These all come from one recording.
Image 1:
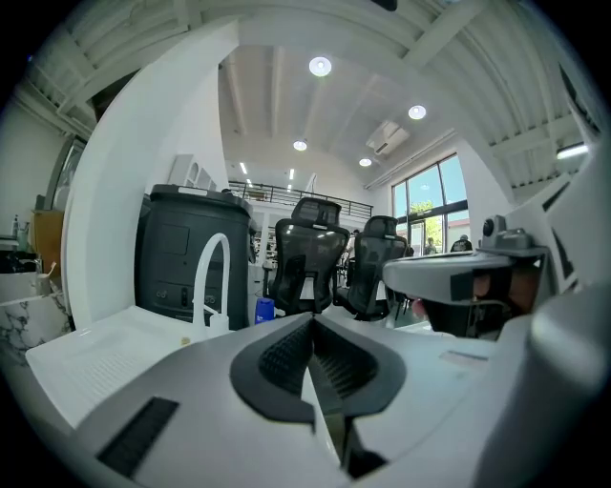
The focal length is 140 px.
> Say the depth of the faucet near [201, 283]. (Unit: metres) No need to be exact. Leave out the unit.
0.2
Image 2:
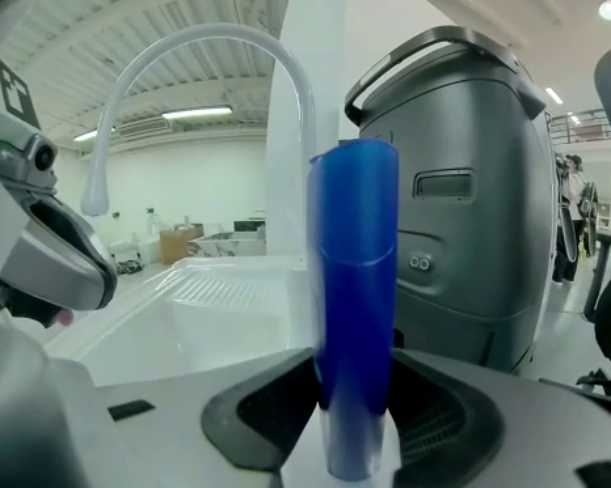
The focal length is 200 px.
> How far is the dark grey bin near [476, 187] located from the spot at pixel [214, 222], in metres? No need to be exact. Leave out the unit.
4.6
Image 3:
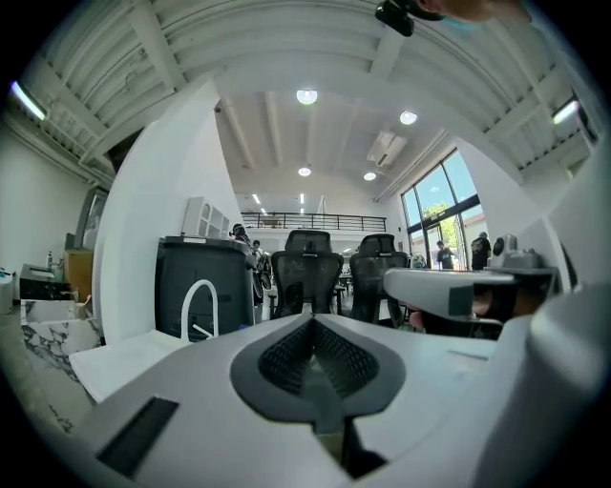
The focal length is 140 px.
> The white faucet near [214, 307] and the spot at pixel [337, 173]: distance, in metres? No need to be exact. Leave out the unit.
6.6
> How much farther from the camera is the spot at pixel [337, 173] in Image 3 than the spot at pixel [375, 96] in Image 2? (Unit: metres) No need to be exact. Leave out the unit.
5.4
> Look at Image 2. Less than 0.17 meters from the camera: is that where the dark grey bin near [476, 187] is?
No
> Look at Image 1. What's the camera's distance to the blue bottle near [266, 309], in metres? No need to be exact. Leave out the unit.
0.4
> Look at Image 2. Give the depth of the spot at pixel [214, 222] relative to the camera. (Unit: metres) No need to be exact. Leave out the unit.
4.3
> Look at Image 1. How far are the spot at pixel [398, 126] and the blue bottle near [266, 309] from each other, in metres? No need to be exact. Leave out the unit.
5.7
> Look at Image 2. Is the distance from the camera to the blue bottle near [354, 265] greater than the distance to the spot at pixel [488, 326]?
No
